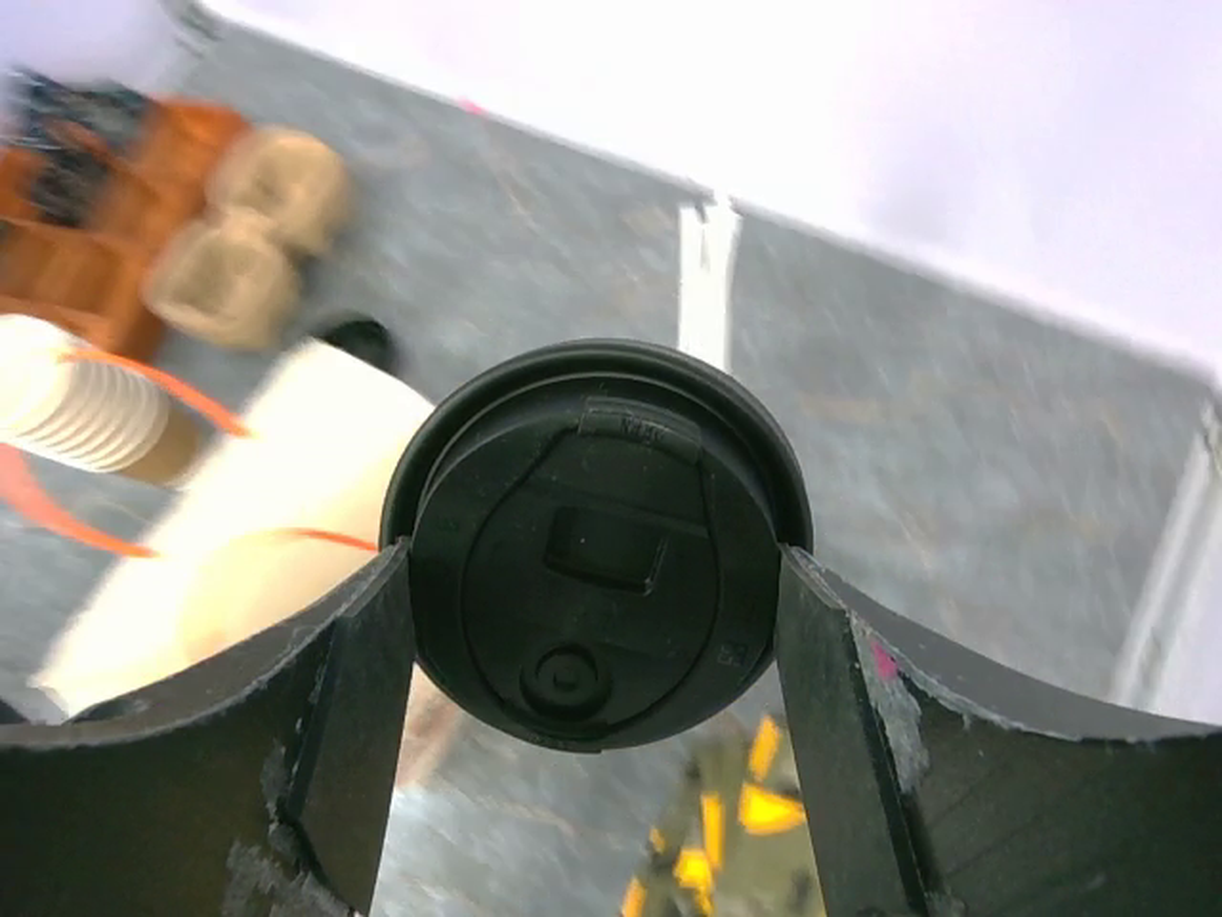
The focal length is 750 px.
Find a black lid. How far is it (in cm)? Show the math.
Pixel: (596, 501)
Edges: (542, 351), (663, 736)
Size in pixels = √((663 - 542)² + (736 - 351)²) = 404 px
Actual size ≈ 8.4 cm
Depth = focal length × actual size / size in pixels = 750 × 8.4 / 404 = 15.6 cm
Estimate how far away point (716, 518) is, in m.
0.144
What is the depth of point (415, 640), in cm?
14.6
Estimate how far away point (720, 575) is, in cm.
14.7
